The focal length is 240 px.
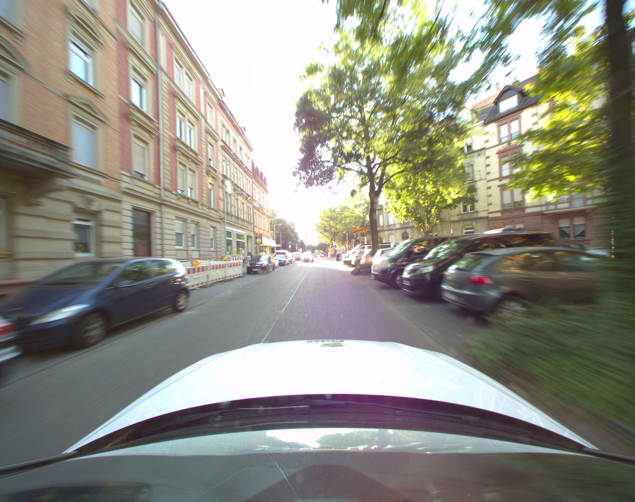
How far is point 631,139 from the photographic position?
2636mm

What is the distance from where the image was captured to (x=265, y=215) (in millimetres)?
40154

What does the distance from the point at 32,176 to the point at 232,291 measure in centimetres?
727

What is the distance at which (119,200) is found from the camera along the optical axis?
439 inches

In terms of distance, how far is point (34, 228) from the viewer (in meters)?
7.75

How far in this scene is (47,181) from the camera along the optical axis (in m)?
7.60

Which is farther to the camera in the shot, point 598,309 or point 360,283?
point 360,283

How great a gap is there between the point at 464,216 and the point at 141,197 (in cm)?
3278

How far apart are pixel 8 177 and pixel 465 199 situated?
1211 inches

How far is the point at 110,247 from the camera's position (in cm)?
1073

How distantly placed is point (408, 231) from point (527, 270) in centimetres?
3403

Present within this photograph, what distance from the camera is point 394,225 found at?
3895 cm

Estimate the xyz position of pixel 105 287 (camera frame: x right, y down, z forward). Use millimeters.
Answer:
(-4272, 748, 4691)

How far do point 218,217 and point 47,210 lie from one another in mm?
14146

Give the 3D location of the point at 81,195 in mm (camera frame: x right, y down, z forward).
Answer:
(-9577, -2141, 9479)

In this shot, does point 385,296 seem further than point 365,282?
No

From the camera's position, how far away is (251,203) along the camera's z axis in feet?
106

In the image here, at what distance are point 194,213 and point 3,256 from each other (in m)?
11.0

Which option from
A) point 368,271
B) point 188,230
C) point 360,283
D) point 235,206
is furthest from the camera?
point 235,206

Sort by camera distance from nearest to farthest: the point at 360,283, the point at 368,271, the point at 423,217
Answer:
1. the point at 360,283
2. the point at 368,271
3. the point at 423,217

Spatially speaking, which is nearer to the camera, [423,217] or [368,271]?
[368,271]

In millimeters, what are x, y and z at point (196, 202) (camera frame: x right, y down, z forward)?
(-9463, -3487, 17980)

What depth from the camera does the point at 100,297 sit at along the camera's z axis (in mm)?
4525
